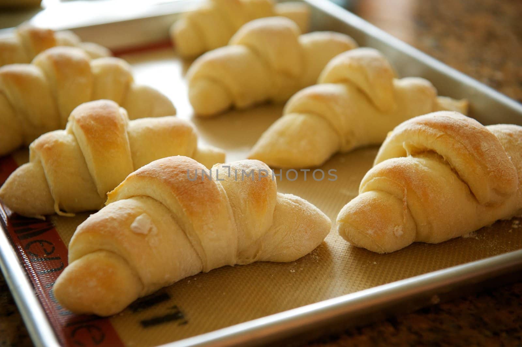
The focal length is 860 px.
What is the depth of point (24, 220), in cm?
41.8
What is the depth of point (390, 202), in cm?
39.3
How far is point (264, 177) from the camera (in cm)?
38.6
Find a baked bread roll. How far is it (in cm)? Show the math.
Position in the image: (182, 231)
Opposite edges: (54, 283), (312, 204)
Size in the image = √((312 − 54)² + (283 − 204)²) = 270 px
Physical size ≈ 11.5 cm
Depth = focal length × physical size / size in the image = 860 × 11.5 / 270 = 36.6 cm
